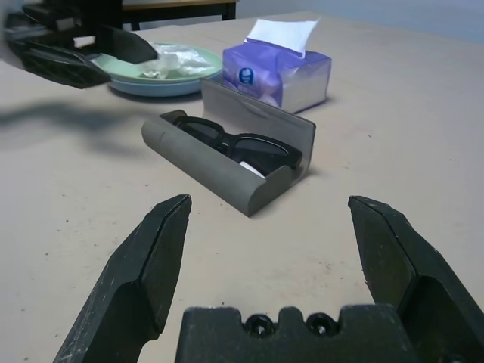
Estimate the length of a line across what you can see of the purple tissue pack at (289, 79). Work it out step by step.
True size ≈ 14.4 cm
Edges: (223, 66), (326, 87)
Size in the image = √((326 − 223)² + (87 − 66)²) = 105 px
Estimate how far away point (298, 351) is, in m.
0.054
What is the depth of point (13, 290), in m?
0.168
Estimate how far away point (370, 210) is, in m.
0.104
